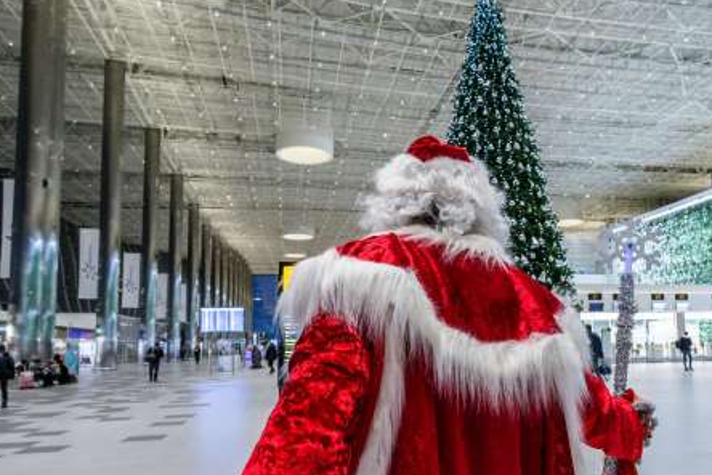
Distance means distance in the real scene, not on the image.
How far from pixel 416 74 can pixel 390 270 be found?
2347 cm

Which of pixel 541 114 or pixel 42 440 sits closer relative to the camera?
pixel 42 440

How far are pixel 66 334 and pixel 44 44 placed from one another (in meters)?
19.4

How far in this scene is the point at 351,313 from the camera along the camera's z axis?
1.03 meters

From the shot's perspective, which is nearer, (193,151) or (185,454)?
(185,454)

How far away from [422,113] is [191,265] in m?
21.3

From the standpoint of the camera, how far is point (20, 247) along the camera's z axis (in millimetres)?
16727

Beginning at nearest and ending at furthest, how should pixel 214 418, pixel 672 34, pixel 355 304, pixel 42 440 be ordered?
pixel 355 304 < pixel 42 440 < pixel 214 418 < pixel 672 34

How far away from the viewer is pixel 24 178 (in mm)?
16571

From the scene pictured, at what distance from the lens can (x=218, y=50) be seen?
2263 centimetres

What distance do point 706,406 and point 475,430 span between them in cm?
989

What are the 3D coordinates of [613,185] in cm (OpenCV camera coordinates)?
(1604, -325, 3705)

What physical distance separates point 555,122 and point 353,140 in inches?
380

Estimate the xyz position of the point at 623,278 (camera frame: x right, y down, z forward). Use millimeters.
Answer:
(859, 130, 1885)

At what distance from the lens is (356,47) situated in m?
22.0

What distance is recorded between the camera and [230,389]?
637 inches

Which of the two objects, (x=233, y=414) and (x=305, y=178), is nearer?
(x=233, y=414)

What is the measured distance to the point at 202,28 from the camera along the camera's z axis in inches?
840

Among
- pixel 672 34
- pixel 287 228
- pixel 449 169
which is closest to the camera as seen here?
pixel 449 169

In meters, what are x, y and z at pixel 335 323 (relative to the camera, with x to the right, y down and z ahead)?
(-0.03, 0.14, 1.02)

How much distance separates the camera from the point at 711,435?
253 inches

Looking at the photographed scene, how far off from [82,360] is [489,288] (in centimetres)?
3849

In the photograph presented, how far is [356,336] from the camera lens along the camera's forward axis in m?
1.02
